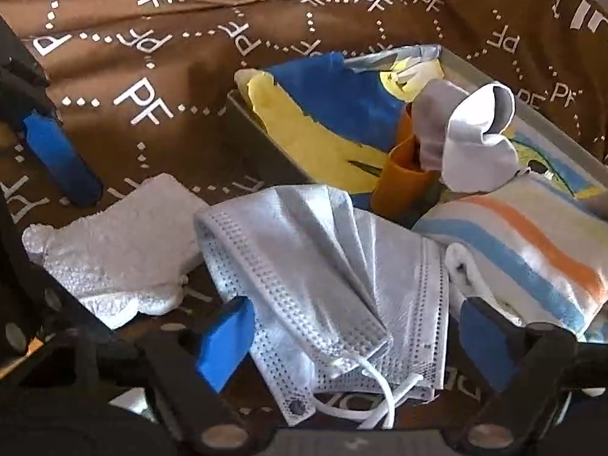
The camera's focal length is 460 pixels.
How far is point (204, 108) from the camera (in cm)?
29.5
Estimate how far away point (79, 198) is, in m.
0.20
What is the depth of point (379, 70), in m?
0.39
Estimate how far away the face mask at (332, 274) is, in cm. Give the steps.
Physical span ≈ 9.4 cm
Edge pixels: (287, 185), (398, 406)
Apparent span = sqrt((398 - 287)^2 + (406 - 185)^2) = 247 px
Distance from the camera = focal length * physical span / apparent span = 460 * 9.4 / 247 = 17.5 cm
